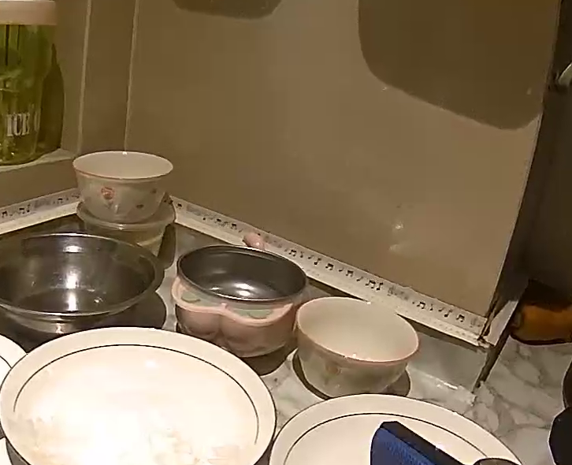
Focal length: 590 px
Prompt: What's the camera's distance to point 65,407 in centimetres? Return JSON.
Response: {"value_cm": 42.3}

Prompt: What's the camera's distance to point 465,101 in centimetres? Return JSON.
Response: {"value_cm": 51.1}

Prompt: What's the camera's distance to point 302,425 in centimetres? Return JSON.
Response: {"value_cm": 42.3}

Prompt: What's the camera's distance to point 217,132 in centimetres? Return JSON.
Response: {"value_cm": 66.1}

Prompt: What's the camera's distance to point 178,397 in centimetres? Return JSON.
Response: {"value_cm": 45.6}

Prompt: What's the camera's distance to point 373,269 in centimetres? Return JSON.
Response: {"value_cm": 60.0}

